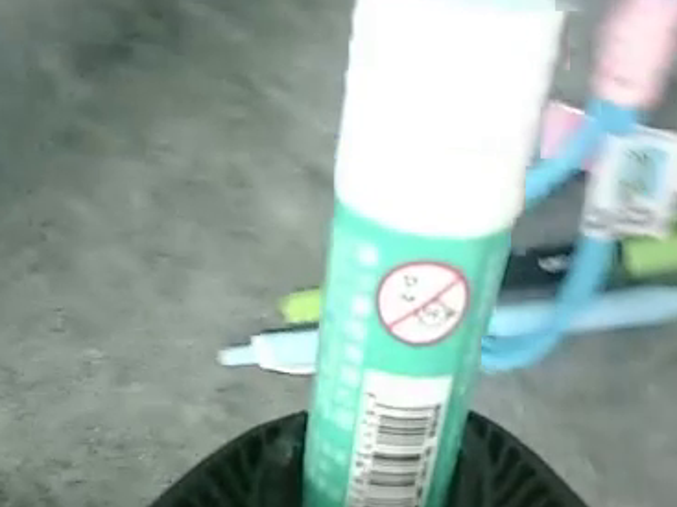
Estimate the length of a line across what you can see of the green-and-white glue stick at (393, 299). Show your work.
True size ~ 2.1 cm
Opposite edges: (324, 288), (488, 316)
Size in pixels = sqrt((488 - 324)**2 + (316 - 288)**2) = 166 px
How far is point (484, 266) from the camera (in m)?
0.10
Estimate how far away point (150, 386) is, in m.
0.25
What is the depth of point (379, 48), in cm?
8.7
